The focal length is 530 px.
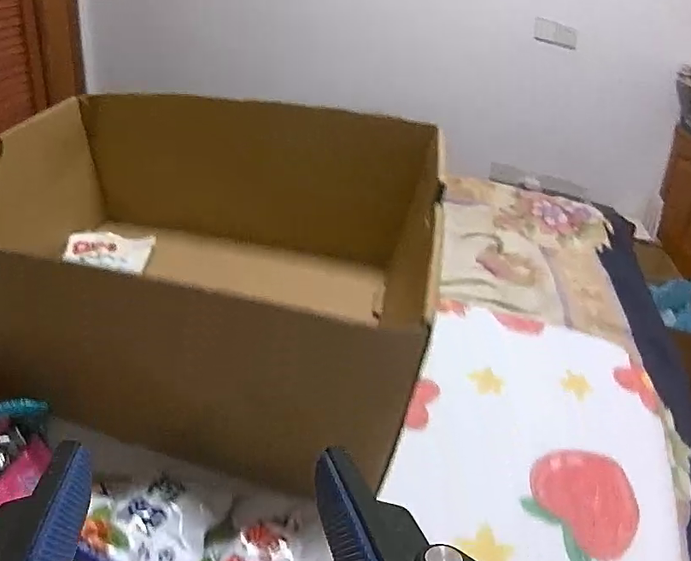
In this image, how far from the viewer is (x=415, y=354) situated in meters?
0.180

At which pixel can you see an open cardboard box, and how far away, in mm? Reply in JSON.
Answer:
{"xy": [217, 342], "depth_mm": 196}

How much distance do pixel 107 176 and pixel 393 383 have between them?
359mm

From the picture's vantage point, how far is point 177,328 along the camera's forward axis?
0.638 ft

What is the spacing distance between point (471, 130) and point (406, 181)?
1758mm

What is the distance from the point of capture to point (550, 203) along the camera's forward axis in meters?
1.326

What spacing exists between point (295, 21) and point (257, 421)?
1970 millimetres

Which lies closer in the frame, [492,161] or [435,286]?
[435,286]

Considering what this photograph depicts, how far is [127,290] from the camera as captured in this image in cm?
18.8

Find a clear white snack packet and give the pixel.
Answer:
(110, 248)

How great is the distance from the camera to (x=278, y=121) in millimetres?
385

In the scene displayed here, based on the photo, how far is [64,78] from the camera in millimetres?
1875

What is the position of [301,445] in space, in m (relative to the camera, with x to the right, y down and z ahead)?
(-0.017, 0.071, 0.221)

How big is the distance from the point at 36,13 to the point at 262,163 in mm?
1059

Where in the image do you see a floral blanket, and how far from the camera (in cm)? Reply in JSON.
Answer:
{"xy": [524, 248], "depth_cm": 114.0}

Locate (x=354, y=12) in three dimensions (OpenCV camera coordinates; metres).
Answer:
(0.087, -1.008, 1.821)

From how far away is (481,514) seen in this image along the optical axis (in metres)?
0.254

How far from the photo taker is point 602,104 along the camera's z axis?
1.832m

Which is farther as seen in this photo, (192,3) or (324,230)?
(192,3)

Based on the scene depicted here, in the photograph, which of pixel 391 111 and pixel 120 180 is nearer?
pixel 120 180
